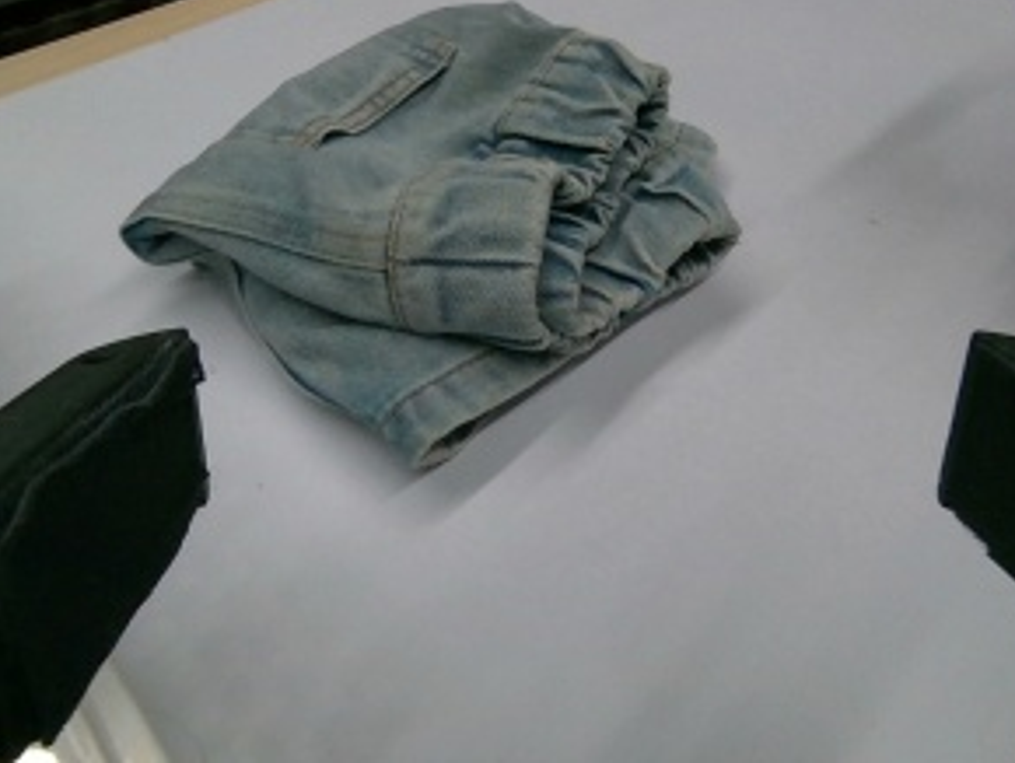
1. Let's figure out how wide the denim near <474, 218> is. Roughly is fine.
~0.16 m
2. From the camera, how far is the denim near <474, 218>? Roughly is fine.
~0.22 m
